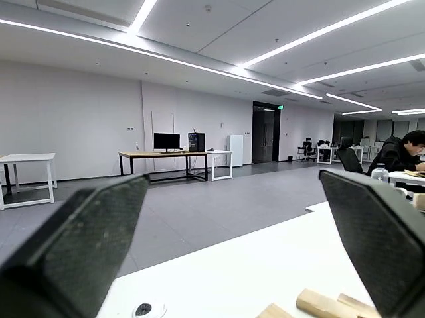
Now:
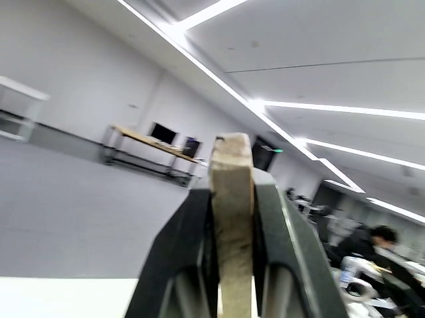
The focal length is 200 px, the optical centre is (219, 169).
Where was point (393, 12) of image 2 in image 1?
out of view
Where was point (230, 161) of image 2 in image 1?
moved
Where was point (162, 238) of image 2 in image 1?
on the gripper
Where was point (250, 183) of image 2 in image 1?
moved
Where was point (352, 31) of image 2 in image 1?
out of view
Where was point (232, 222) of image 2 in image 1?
moved
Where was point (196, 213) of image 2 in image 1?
on the gripper
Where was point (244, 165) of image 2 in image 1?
moved
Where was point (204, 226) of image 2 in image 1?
on the gripper
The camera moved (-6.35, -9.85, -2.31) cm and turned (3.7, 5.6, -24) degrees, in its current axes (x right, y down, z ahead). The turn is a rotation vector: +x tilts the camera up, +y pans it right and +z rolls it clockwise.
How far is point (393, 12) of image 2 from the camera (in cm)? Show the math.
Match in image 1: out of view, so can't triangulate
Estimated depth ≈ 147.3 cm
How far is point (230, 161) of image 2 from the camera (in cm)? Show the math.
Match in image 1: it moved, so can't triangulate
Estimated depth ≈ 6.5 cm
